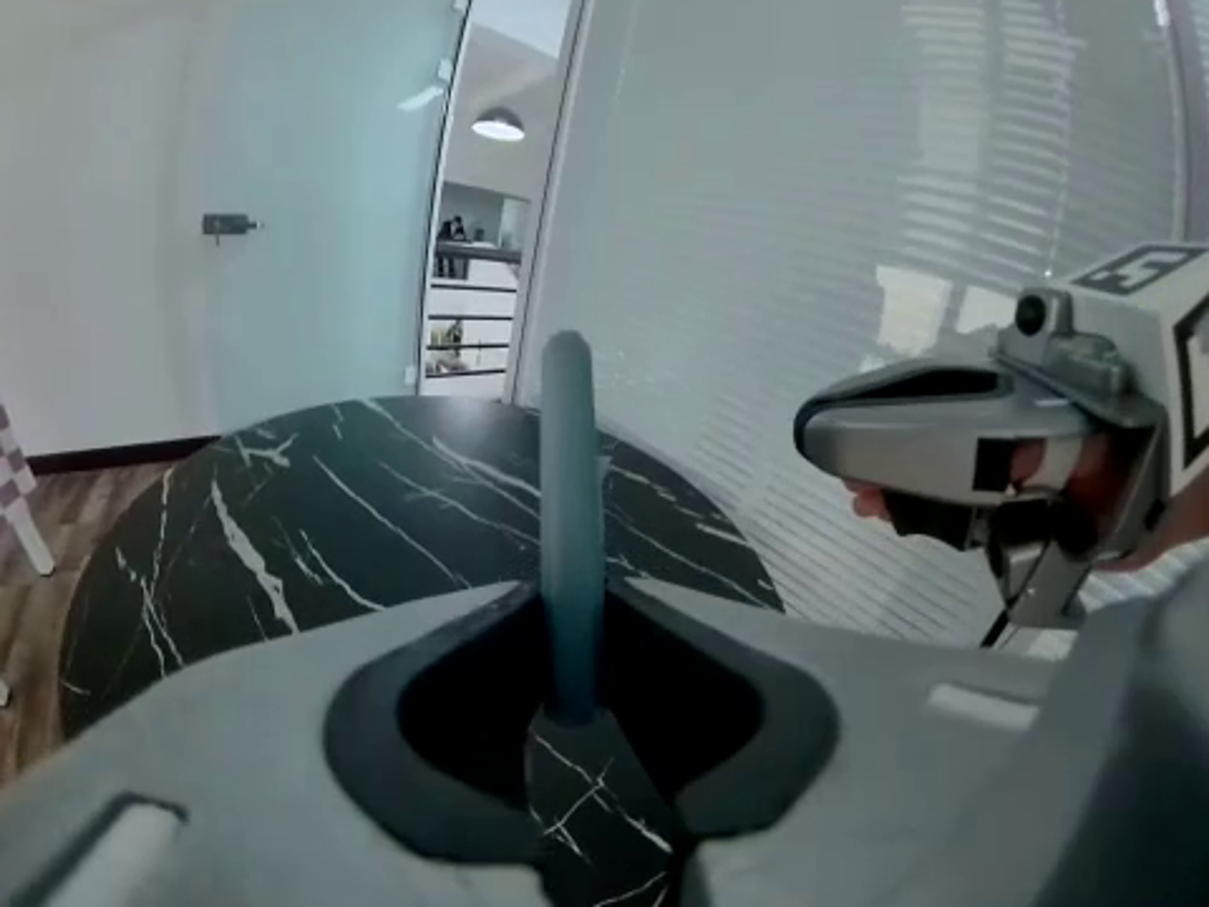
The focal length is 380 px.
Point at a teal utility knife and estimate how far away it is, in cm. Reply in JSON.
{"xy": [565, 497], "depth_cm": 10.6}
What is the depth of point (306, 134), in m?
1.09
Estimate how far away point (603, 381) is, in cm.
77.6
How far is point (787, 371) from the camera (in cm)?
50.0
